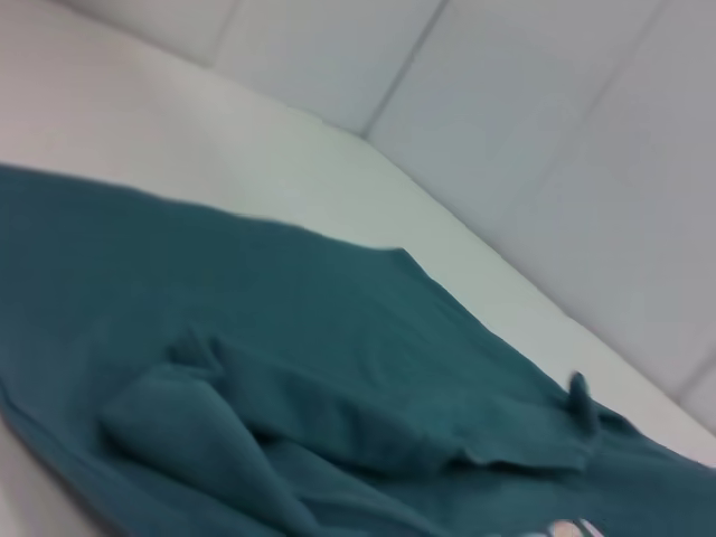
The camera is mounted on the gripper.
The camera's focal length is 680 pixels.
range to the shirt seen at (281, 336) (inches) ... 17.5
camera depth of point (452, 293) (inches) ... 30.5
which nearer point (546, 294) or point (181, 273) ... point (181, 273)
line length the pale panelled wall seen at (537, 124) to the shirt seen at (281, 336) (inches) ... 32.3
